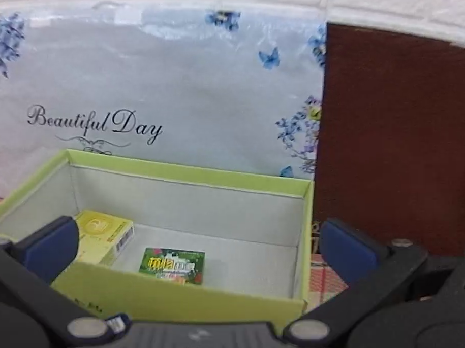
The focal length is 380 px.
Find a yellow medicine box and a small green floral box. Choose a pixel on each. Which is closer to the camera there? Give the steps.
Yellow medicine box: at (103, 234), depth ≈ 38.8 cm
Small green floral box: at (174, 266), depth ≈ 34.2 cm
Comparison: 34.2 < 38.8
Closer: small green floral box
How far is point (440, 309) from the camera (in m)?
0.053
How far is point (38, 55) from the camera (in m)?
0.389
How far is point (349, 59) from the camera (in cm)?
31.5
